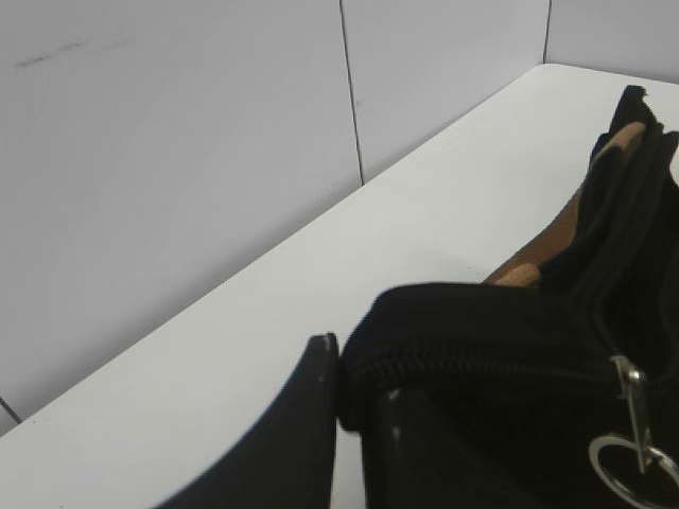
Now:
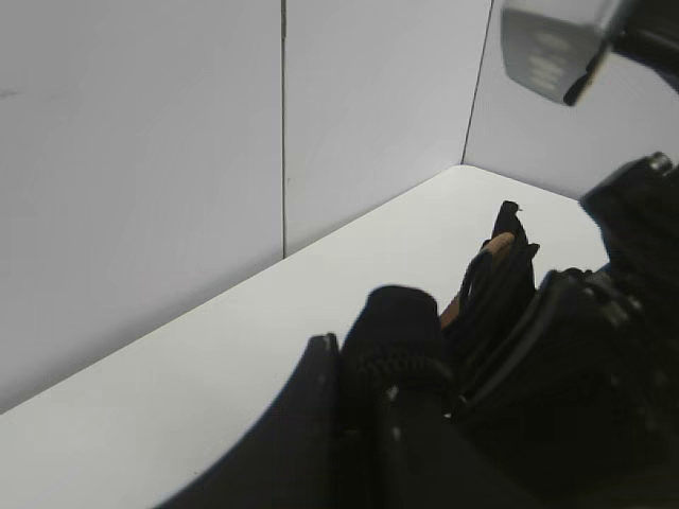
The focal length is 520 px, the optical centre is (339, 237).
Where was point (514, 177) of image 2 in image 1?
[607, 69]
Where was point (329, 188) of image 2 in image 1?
[401, 107]
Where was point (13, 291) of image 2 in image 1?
[112, 239]
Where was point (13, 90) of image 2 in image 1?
[78, 41]
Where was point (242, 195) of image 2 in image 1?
[312, 124]
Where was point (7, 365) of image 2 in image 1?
[119, 308]
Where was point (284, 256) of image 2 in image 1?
[363, 182]
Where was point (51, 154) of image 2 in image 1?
[124, 102]
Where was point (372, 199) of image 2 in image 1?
[448, 114]
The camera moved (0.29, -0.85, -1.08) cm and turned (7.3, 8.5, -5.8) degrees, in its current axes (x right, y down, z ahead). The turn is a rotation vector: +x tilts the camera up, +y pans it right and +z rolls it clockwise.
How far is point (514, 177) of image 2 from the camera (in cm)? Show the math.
Same point in image 1: (607, 69)
Lens distortion: small
With the camera's turn undone = (607, 69) rotated by (-7.3, -8.5, 5.8) degrees = (521, 169)
Shift in y = 169 - 177 = -8 px, too small to triangulate
Depth ≈ 74.1 cm
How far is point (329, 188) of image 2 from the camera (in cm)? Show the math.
Same point in image 1: (401, 107)
Lens distortion: small
With the camera's turn undone = (401, 107) rotated by (-7.3, -8.5, 5.8) degrees = (332, 179)
Shift in y = 179 - 188 = -9 px, too small to triangulate
Depth ≈ 57.0 cm
